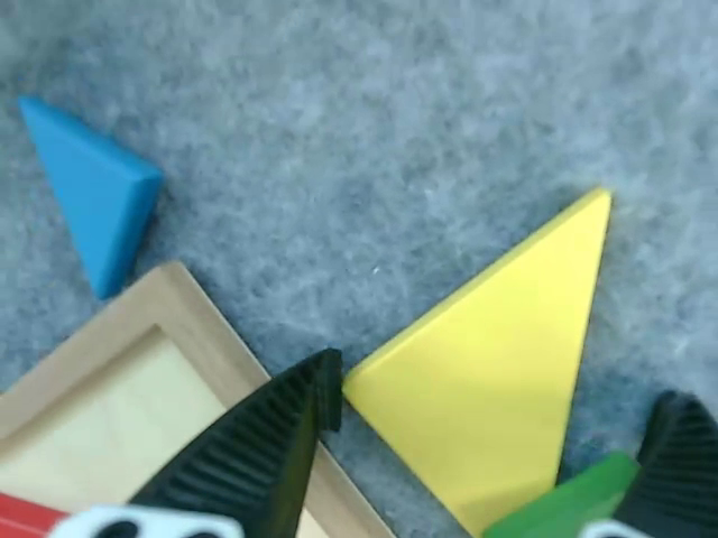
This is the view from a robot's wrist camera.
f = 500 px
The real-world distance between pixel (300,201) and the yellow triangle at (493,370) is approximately 0.055 m.
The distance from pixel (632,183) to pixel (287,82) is 0.072 m.
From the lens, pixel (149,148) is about 0.117 m away.
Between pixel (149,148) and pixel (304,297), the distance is 0.049 m.
